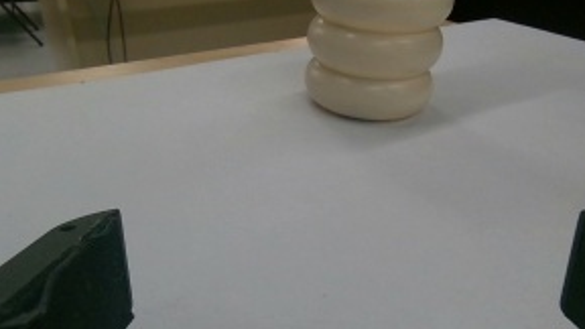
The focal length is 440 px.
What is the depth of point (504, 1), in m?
0.862
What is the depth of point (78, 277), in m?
0.074
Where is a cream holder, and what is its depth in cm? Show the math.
Pixel: (374, 35)
Edges: (311, 46), (441, 46)
Apparent span = 441 - 311 = 130 px
Actual span ~ 9.5 cm
Depth = focal length * actual span / apparent span = 440 * 9.5 / 130 = 32.2 cm
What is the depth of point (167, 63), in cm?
47.7
